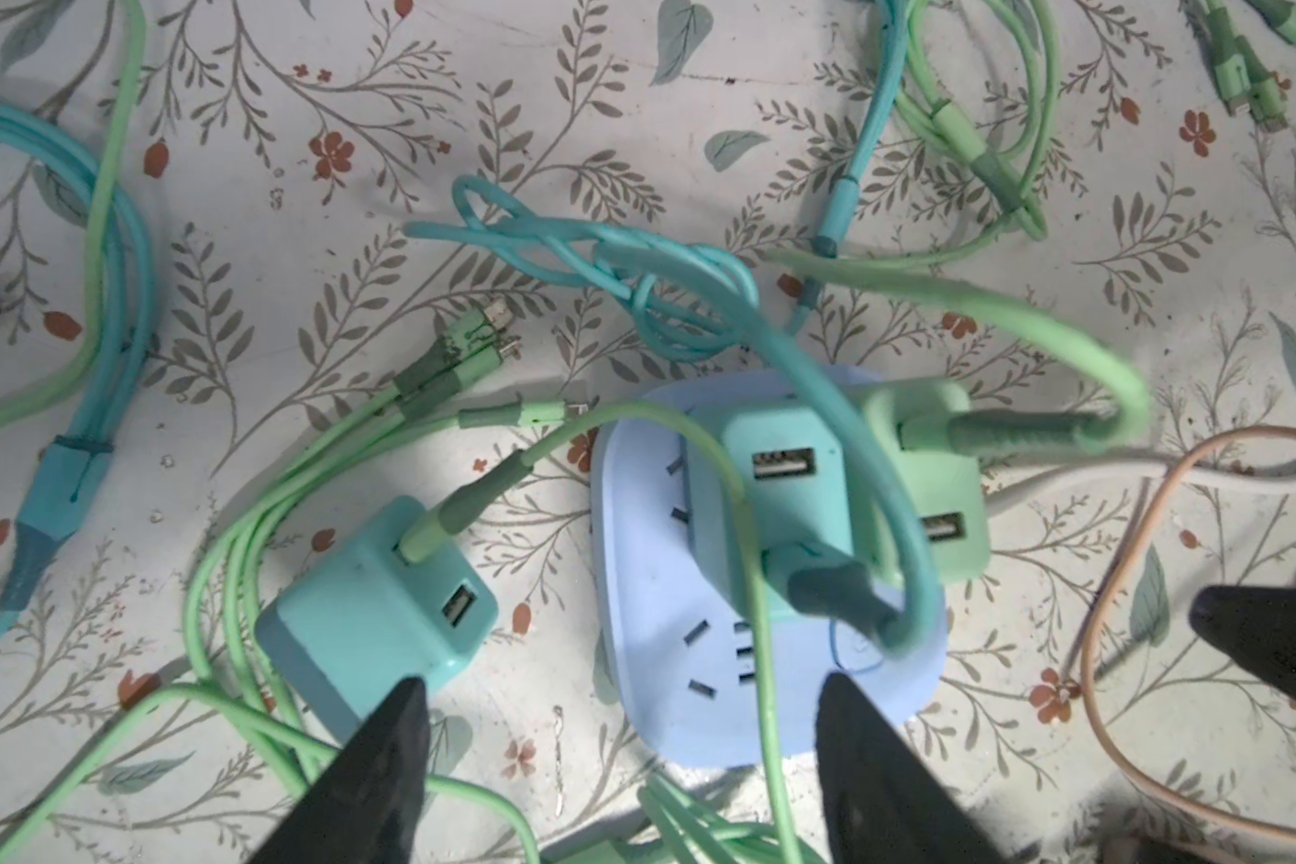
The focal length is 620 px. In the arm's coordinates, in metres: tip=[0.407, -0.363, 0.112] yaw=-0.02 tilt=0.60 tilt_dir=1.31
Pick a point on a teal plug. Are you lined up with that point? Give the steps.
Teal plug: at (378, 620)
Spot straight below the gripper: (563, 576)
Error right in the image: about -0.045 m
Error up in the image: about 0.001 m
Image right, in the arm's axes = (cos(yaw), sin(yaw)) = (cos(-0.02), sin(-0.02)) = (1.000, -0.020)
Image up, in the arm's axes = (-sin(yaw), cos(yaw)) = (0.020, 1.000)
Move = error right * image right + error up * image up = -0.045 * (1.000, -0.020) + 0.001 * (0.020, 1.000) = (-0.045, 0.002) m
New position = tip + move = (0.407, -0.363) + (-0.045, 0.002) = (0.362, -0.361) m
Distance to move = sqrt((-0.045)^2 + 0.002^2) = 0.045 m
Lined up (within 0.02 m)? 0.045 >= 0.02, so no
